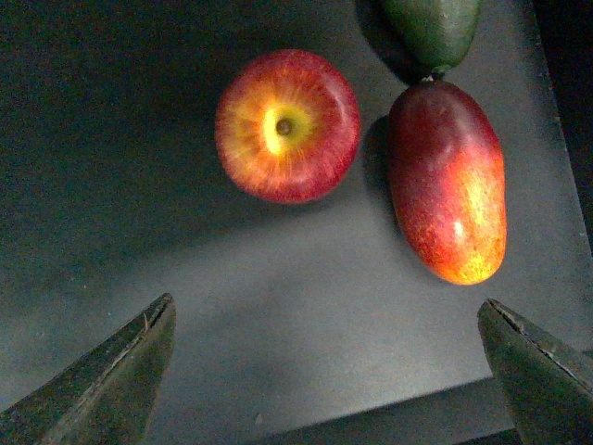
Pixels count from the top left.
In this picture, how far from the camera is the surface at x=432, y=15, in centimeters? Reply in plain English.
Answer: In this image, the depth of the surface at x=432, y=15 is roughly 19.9 cm.
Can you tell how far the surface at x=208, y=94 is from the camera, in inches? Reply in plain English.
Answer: The depth of the surface at x=208, y=94 is 9.3 in.
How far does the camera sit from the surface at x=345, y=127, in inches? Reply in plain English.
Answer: The camera is separated from the surface at x=345, y=127 by 7.0 in.
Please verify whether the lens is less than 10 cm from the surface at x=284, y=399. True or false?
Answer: false
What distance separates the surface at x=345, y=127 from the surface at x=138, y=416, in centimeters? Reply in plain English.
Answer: The direct distance between the surface at x=345, y=127 and the surface at x=138, y=416 works out to 14.5 cm.
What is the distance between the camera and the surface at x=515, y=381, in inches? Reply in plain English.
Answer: In this image, the depth of the surface at x=515, y=381 is roughly 3.4 in.
